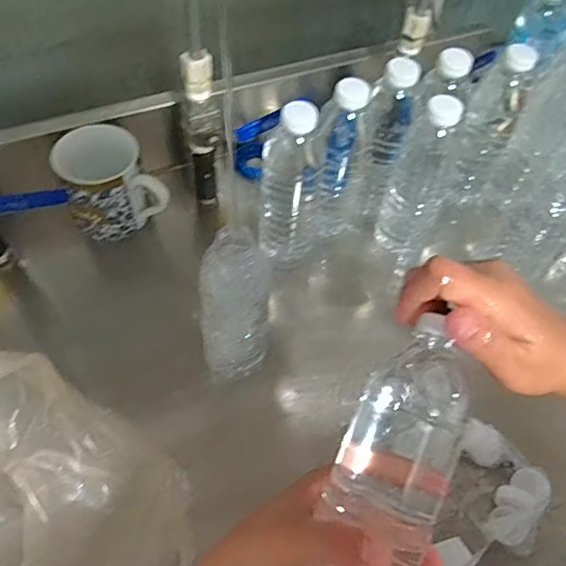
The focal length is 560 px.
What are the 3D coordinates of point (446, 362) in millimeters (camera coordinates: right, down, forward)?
(91, 44, 311)

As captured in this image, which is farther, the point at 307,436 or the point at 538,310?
the point at 307,436

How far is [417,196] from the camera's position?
0.59 meters

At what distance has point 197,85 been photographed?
54.9cm

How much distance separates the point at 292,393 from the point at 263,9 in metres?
0.49

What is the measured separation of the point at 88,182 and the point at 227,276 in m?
0.23

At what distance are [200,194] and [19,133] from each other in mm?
209

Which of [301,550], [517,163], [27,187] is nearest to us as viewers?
[301,550]

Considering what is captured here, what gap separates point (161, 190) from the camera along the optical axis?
597 mm

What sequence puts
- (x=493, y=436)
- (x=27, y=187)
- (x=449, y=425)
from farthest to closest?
(x=27, y=187) > (x=493, y=436) > (x=449, y=425)

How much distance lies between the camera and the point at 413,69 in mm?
539

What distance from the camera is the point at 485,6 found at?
77.8 cm

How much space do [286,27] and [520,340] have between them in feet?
1.94

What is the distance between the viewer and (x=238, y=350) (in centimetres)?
50.8

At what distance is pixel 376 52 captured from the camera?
71.1cm

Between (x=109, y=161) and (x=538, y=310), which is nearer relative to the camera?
(x=538, y=310)

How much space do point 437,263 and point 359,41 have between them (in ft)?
1.95

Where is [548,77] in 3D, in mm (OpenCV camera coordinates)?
(279, -215, 586)

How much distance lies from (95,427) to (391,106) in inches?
16.38

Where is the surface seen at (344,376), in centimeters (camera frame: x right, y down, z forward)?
(6.6, 10.1, 59.8)

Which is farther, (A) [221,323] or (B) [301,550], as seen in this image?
(A) [221,323]

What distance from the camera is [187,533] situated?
46.5 cm

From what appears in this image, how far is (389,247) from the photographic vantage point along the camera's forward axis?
66.3 cm
